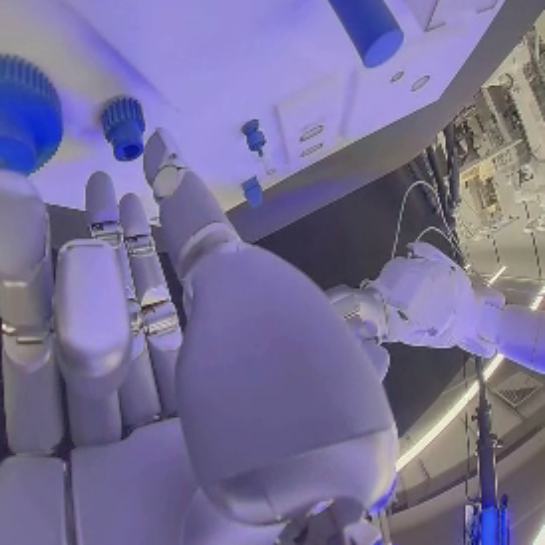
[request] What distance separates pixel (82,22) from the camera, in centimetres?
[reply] 6.1
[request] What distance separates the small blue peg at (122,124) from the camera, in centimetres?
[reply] 10.7
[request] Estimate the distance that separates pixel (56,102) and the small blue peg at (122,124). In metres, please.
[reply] 0.035
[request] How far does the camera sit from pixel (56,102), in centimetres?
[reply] 7.5
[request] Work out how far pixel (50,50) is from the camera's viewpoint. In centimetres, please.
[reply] 6.1
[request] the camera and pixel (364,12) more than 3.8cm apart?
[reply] Yes
